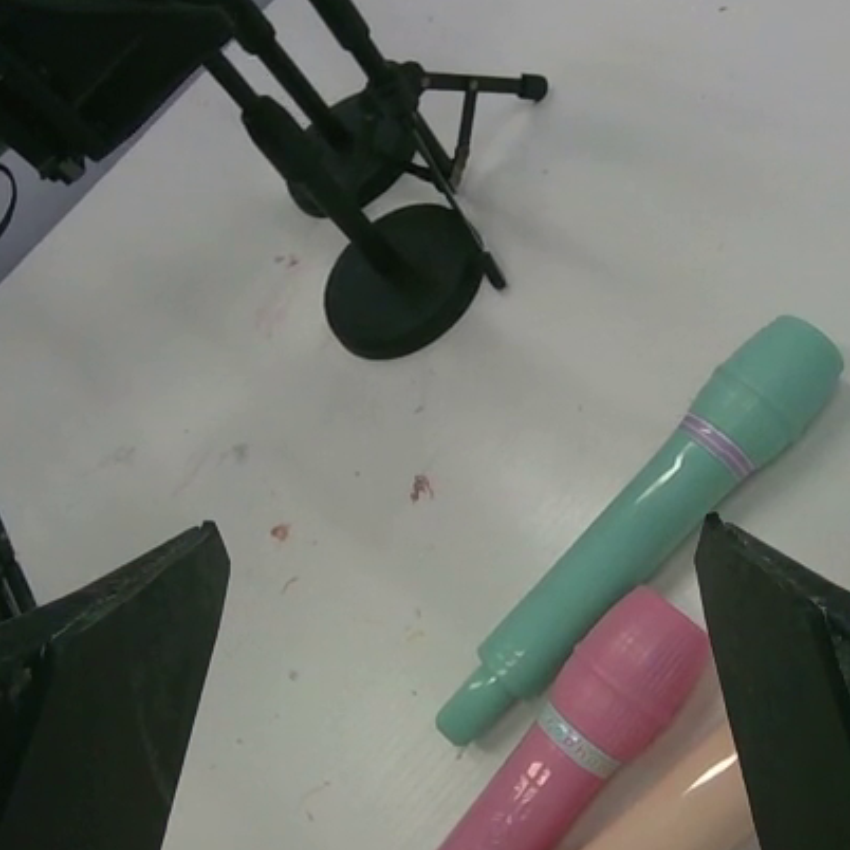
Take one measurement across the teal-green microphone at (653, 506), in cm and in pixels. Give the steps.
Actual span ≈ 23.3 cm
Edge pixels: (438, 722), (824, 336)
Apparent span = √((824 − 438)² + (722 − 336)²) = 546 px
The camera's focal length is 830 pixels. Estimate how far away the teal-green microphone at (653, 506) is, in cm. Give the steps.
Distance = focal length × actual span / apparent span = 830 × 23.3 / 546 = 35.4 cm
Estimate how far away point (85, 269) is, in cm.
71.2
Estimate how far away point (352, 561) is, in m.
0.448
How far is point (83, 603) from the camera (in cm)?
10.5
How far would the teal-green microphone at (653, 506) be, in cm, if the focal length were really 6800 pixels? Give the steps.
Distance = focal length × actual span / apparent span = 6800 × 23.3 / 546 = 290.2 cm
